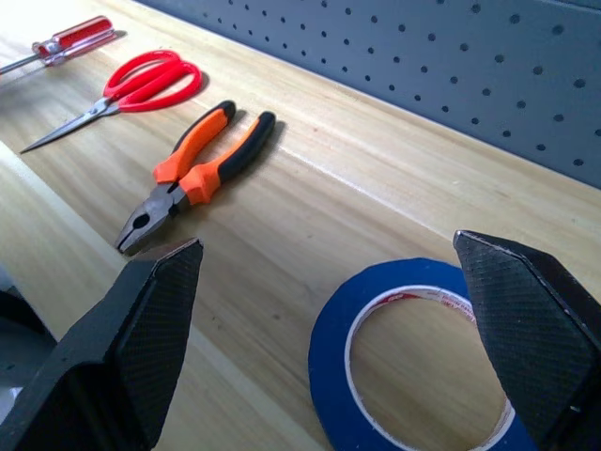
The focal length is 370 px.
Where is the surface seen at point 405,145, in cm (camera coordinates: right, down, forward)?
(8.3, -5.8, 28.0)

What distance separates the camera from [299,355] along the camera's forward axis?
184 mm

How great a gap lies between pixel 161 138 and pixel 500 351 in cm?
28.4

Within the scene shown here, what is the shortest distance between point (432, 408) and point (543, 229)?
0.132 m

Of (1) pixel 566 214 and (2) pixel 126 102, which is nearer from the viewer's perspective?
(1) pixel 566 214

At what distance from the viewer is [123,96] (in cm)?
34.1

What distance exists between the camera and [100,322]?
63 mm

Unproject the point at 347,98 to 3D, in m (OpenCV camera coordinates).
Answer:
(0.046, -0.108, 0.323)

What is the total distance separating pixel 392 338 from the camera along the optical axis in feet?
0.612

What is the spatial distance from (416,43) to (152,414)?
0.296m

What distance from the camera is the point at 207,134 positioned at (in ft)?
0.934

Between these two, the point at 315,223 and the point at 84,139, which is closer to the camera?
the point at 315,223

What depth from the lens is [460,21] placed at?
249 mm

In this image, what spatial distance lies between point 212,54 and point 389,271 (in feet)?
0.996

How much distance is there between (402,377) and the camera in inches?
6.83

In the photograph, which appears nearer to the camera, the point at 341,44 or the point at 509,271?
the point at 509,271

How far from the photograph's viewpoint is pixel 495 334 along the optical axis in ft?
0.271

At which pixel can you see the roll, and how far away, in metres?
(413, 367), 0.176 metres
